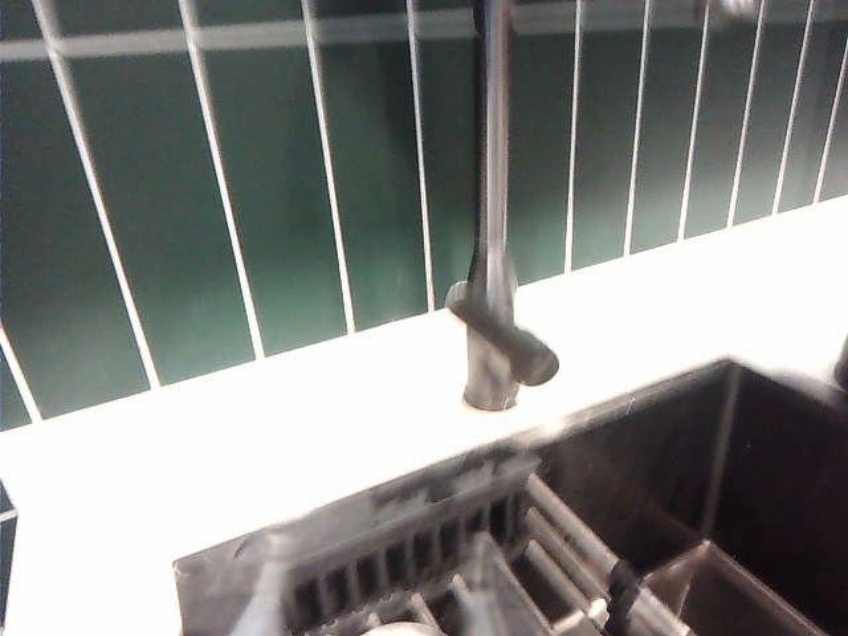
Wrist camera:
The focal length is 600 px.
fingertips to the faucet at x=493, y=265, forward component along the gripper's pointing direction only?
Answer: 34.8 cm
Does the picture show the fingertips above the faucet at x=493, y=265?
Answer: No
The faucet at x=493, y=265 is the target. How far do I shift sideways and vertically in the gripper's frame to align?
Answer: Right 4.9 cm, then down 10.3 cm
